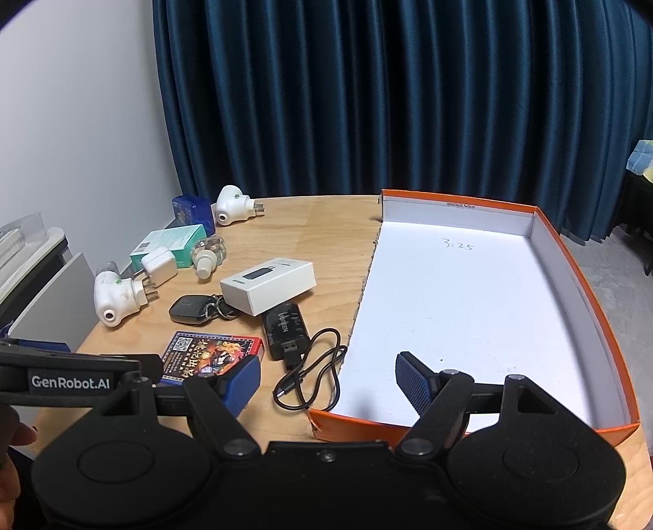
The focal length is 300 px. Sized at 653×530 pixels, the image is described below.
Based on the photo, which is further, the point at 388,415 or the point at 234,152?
the point at 234,152

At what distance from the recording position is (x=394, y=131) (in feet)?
2.946

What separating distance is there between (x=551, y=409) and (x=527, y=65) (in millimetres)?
1160

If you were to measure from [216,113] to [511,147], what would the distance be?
3.468ft

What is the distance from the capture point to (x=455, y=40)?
0.662 metres

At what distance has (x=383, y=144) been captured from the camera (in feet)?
2.860

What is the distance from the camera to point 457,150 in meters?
0.881

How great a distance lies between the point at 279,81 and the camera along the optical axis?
2.578 ft

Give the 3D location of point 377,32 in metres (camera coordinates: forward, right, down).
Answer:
(0.661, 0.136, -0.765)

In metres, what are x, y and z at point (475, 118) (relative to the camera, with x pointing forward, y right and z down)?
(0.823, 0.487, -0.568)

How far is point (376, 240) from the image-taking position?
14.23 inches

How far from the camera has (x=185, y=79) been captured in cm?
73.1

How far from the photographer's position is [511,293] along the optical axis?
10.13 inches

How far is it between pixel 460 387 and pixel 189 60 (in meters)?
1.130

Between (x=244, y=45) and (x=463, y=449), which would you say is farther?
(x=244, y=45)

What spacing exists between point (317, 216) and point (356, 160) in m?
0.621

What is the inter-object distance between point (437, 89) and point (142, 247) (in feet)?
3.107

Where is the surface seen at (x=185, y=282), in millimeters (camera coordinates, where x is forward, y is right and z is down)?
(314, -166, -3)

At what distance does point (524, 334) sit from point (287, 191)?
2.994 ft

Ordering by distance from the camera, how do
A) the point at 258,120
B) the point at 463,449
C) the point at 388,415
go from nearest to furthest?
the point at 463,449
the point at 388,415
the point at 258,120

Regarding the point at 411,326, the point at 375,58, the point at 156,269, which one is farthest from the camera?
the point at 375,58

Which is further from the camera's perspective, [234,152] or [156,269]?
[234,152]

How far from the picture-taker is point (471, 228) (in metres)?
0.361
